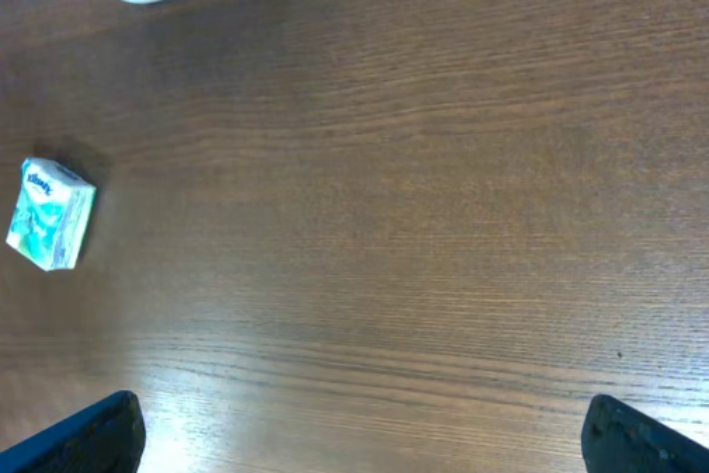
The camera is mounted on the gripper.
What gripper opening do I need for the green tissue pack? I need it in inches. A rough figure will do. Reply in plain English.

Maybe 2 inches.

What is the longest dimension of the green tissue pack? I need it in inches. A rough figure will do. Reply in plain English.

Roughly 3 inches at its longest.

